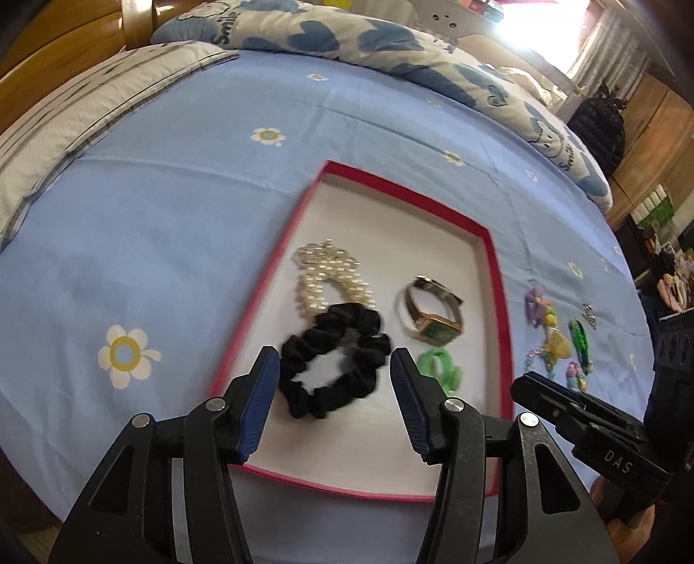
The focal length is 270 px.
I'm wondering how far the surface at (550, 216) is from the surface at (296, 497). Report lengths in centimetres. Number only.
66.4
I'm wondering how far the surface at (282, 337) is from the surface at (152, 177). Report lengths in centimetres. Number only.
23.1
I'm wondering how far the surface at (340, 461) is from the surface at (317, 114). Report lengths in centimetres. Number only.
45.0
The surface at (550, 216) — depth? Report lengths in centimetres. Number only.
44.2
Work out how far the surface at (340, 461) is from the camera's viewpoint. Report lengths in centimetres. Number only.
14.5
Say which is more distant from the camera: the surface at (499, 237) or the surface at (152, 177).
surface at (499, 237)
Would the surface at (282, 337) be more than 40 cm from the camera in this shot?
no
